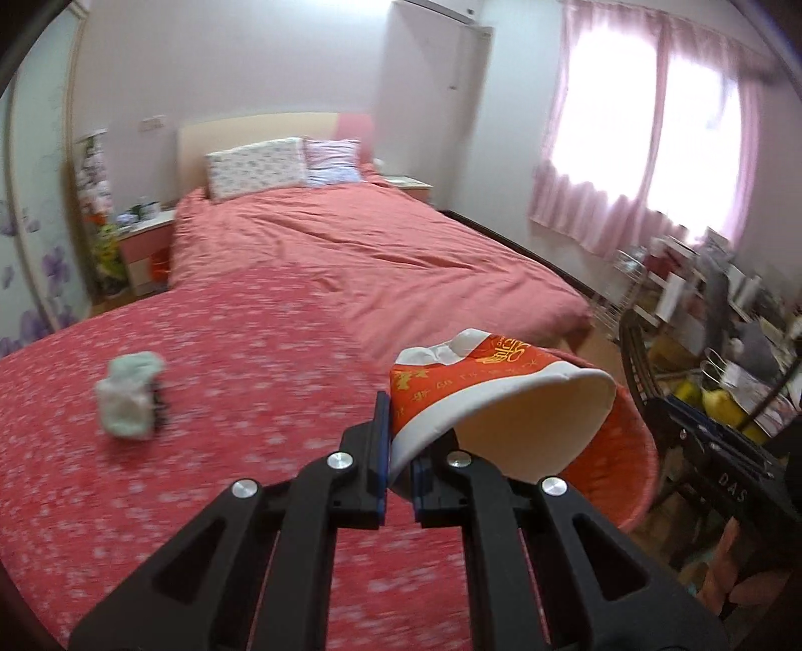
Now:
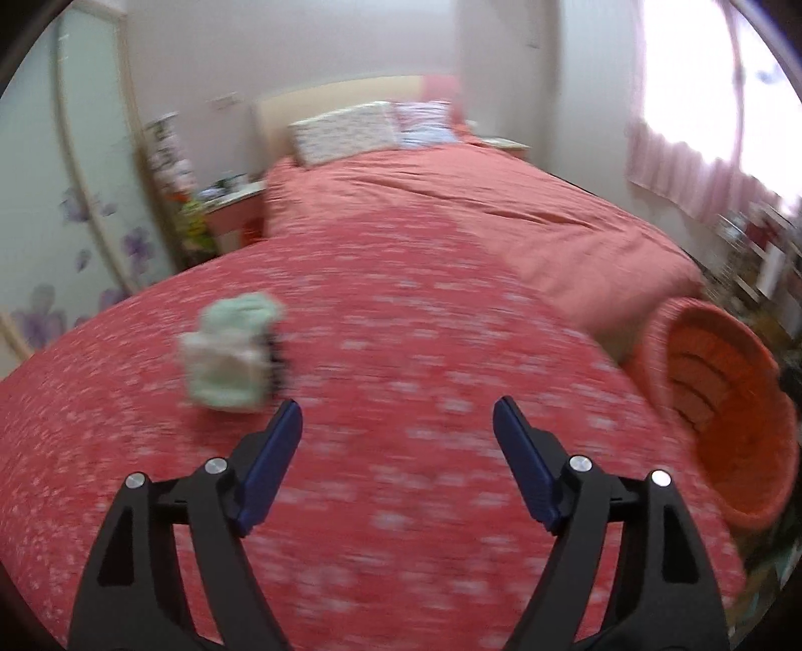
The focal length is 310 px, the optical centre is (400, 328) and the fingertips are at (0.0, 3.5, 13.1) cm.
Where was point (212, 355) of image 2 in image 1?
[117, 397]
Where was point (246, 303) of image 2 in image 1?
[140, 360]
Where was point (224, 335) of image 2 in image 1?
[125, 384]
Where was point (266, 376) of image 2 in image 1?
[152, 414]
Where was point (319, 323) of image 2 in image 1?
[191, 374]
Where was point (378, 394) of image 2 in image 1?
[225, 430]
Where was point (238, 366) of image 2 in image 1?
[134, 406]
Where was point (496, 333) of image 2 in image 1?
[317, 386]
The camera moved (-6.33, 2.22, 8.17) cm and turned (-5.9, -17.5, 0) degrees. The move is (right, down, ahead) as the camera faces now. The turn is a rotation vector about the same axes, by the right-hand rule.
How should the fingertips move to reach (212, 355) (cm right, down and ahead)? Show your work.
In image 1: (117, 397)
Lens distortion: too large to triangulate
Depth ≈ 17.5 cm
Right of the camera ≈ -12.3 cm
Down from the camera ≈ 1.8 cm
Offset = (right, down, depth) - fingertips = (-12.3, 1.8, 17.5) - (0.0, 3.5, 13.1) = (-12.3, -1.7, 4.4) cm
Would the fingertips close on that exact spot? no
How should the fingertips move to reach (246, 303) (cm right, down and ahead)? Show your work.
In image 1: (140, 360)
Lens distortion: too large to triangulate
Depth ≈ 19.8 cm
Right of the camera ≈ -10.8 cm
Down from the camera ≈ -1.7 cm
Offset = (right, down, depth) - fingertips = (-10.8, -1.7, 19.8) - (0.0, 3.5, 13.1) = (-10.8, -5.2, 6.7) cm
Would the fingertips close on that exact spot? no
